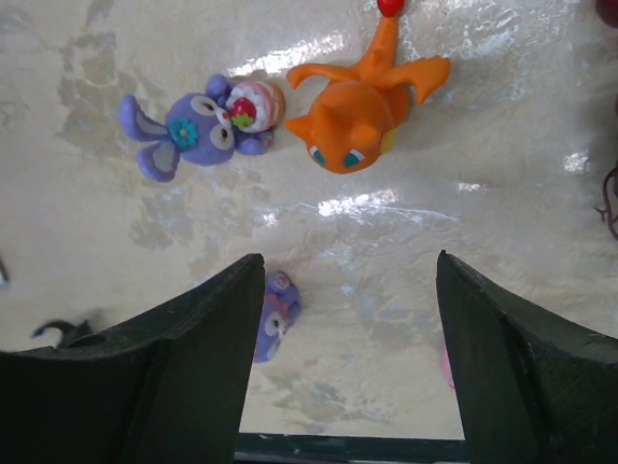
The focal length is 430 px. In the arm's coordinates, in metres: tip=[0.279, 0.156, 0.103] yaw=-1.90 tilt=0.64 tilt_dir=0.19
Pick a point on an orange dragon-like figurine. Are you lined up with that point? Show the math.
Orange dragon-like figurine: pixel (348, 127)
Going straight down, the gripper lands at: (409, 193)
Offset right in the picture: about -0.011 m
Offset up in the picture: about 0.043 m
Picture right, in the arm's axes = (cos(yaw), sin(yaw)) = (cos(-1.90), sin(-1.90)) = (-0.323, -0.946)
Picture up, in the arm's axes = (-sin(yaw), cos(yaw)) = (0.946, -0.323)
Move = offset right * picture right + offset up * picture up = -0.011 * (-0.323, -0.946) + 0.043 * (0.946, -0.323) = (0.044, -0.003) m
Goal = tip + move = (0.279, 0.156) + (0.044, -0.003) = (0.323, 0.153) m
Length of the move = sqrt(0.044^2 + (-0.003)^2) = 0.044 m
Lined up (within 0.02 m)? 0.044 >= 0.02, so no
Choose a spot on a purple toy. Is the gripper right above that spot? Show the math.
Purple toy: pixel (281, 310)
Going straight down, the gripper lands at: (409, 193)
Offset right in the picture: about -0.069 m
Offset up in the picture: about -0.073 m
Picture right, in the arm's axes = (cos(yaw), sin(yaw)) = (cos(-1.90), sin(-1.90)) = (-0.323, -0.946)
Picture up, in the arm's axes = (-sin(yaw), cos(yaw)) = (0.946, -0.323)
Move = offset right * picture right + offset up * picture up = -0.069 * (-0.323, -0.946) + (-0.073) * (0.946, -0.323) = (-0.047, 0.089) m
Goal = tip + move = (0.279, 0.156) + (-0.047, 0.089) = (0.232, 0.245) m
Length of the move = sqrt((-0.047)^2 + 0.089^2) = 0.101 m
Lined up (within 0.02 m)? 0.101 >= 0.02, so no
